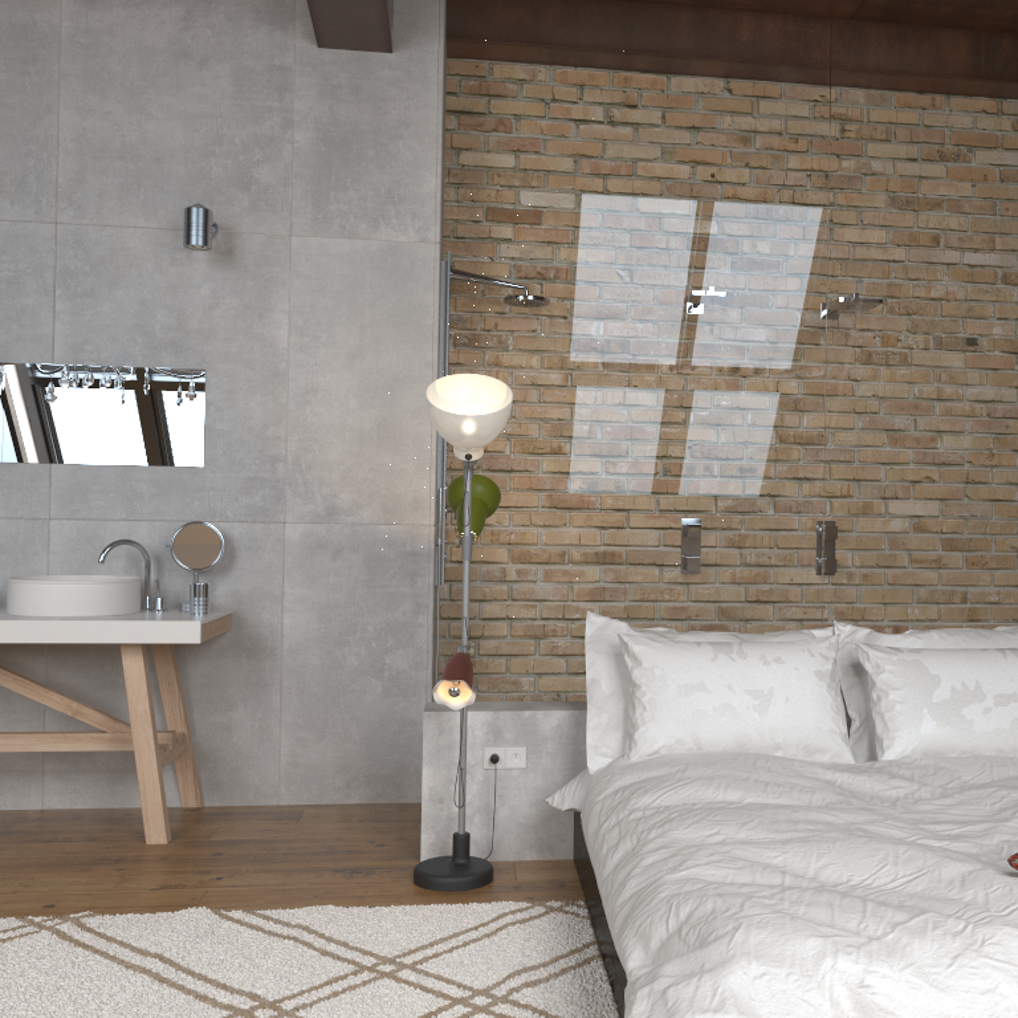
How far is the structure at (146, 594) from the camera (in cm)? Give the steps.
Edges: (104, 548), (163, 610)
Real size ≈ 32.1 cm
Size in pixels = √((163 − 104)² + (610 − 548)²) = 86 px
Focal length ≈ 1180 px
Depth = focal length × real size ÷ size in pixels = 1180 × 32.1 ÷ 86 = 440.4 cm
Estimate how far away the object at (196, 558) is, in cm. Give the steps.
Edges: (211, 524), (188, 609)
Real size ≈ 33.5 cm
Size in pixels = √((211 − 188)² + (609 − 524)²) = 88 px
Depth = focal length × real size ÷ size in pixels = 1180 × 33.5 ÷ 88 = 449.2 cm
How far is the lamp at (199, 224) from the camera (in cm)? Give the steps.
Edges: (199, 203), (199, 250)
Real size ≈ 17.5 cm
Size in pixels = 250 − 203 = 47 px
Depth = focal length × real size ÷ size in pixels = 1180 × 17.5 ÷ 47 = 439.4 cm
